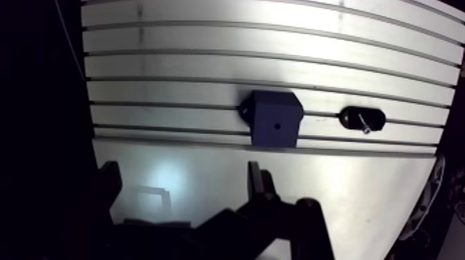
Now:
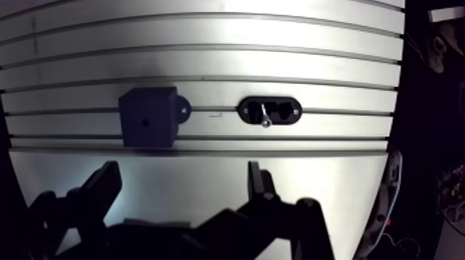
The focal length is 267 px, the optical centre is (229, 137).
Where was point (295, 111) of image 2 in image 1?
[382, 121]
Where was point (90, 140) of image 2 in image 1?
[197, 134]
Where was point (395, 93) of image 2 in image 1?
[448, 110]
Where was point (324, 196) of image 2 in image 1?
[387, 188]
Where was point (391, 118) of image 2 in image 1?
[442, 129]
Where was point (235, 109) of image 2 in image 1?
[336, 115]
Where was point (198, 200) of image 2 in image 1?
[292, 190]
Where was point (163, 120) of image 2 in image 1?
[293, 125]
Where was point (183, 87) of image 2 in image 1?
[298, 93]
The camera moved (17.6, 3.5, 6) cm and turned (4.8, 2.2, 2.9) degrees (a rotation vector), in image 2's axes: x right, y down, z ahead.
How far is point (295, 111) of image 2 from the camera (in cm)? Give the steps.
Match in image 1: (382, 121)
Lens distortion: too large to triangulate
Depth by eye ≈ 41.6 cm
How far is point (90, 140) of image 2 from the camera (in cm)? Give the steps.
Match in image 1: (197, 134)
Lens distortion: too large to triangulate
Depth by eye ≈ 44.3 cm
